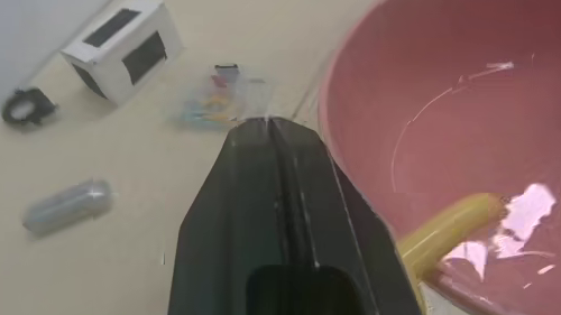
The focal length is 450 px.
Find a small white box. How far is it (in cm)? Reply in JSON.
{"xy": [132, 38], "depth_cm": 47.9}
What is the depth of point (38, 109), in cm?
52.2
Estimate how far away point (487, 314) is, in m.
0.106
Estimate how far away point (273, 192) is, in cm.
6.9
